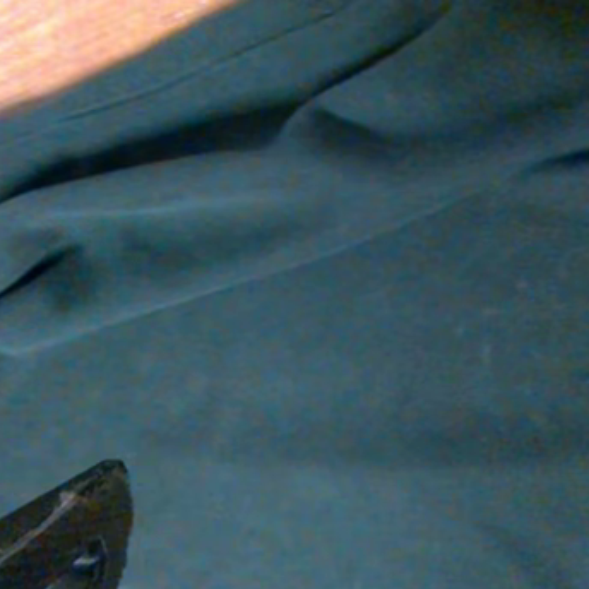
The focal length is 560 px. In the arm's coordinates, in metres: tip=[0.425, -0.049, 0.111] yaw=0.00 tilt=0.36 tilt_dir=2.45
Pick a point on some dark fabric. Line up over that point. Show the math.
Dark fabric: at (363, 267)
Spot straight below the gripper: (455, 336)
Offset right in the image: about -0.036 m
Offset up in the image: about 0.024 m
Image right, in the arm's axes = (cos(yaw), sin(yaw)) = (cos(0.00), sin(0.00)) = (1.000, 0.000)
Image up, in the arm's axes = (-sin(yaw), cos(yaw)) = (0.000, 1.000)
Move = offset right * image right + offset up * image up = -0.036 * (1.000, 0.000) + 0.024 * (0.000, 1.000) = (-0.036, 0.024) m
New position = tip + move = (0.425, -0.049) + (-0.036, 0.024) = (0.389, -0.025) m
Distance to move = sqrt((-0.036)^2 + 0.024^2) = 0.043 m
Lined up before moving (within 0.02 m)? 0.043 >= 0.02, so no
